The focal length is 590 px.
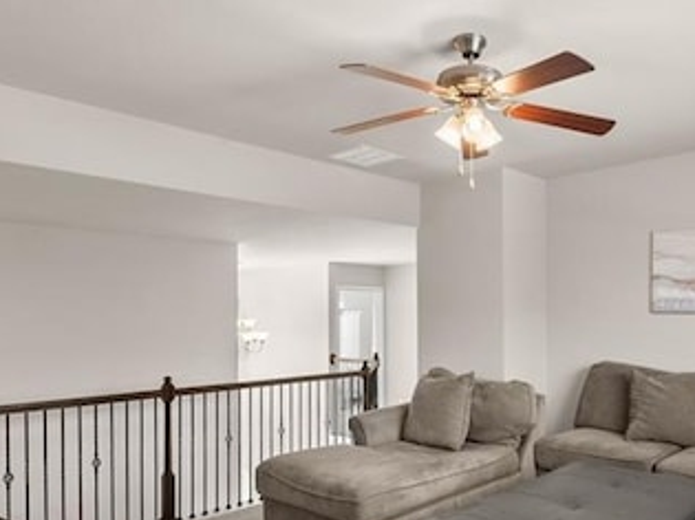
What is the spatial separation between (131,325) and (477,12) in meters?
4.48

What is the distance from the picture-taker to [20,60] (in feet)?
9.73

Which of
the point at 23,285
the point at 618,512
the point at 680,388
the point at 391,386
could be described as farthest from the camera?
the point at 391,386

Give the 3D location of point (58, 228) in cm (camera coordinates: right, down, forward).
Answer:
(-222, -22, 539)

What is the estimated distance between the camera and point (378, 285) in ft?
29.0

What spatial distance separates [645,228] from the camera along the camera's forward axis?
403 centimetres

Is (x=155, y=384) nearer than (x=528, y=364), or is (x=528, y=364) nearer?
(x=528, y=364)

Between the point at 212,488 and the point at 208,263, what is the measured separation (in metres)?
2.25

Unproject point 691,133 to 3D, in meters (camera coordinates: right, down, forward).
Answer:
(2.14, -0.79, 3.40)

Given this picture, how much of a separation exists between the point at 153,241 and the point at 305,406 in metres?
3.42

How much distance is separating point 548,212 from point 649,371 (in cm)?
156

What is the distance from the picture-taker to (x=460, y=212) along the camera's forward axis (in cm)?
469

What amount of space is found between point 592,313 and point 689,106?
71.9 inches

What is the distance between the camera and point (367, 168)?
15.0ft

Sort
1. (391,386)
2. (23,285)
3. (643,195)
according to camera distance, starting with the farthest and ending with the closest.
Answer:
(391,386), (23,285), (643,195)

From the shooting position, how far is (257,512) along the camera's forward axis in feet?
13.7

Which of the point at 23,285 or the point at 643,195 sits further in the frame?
the point at 23,285

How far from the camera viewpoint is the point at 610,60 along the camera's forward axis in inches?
98.6

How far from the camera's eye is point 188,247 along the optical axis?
6100 millimetres

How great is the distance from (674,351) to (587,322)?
0.71 meters

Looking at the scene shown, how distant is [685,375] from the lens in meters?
3.50

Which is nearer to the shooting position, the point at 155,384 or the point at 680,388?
the point at 680,388

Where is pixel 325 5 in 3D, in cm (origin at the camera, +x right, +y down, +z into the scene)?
(-5, -90, 227)
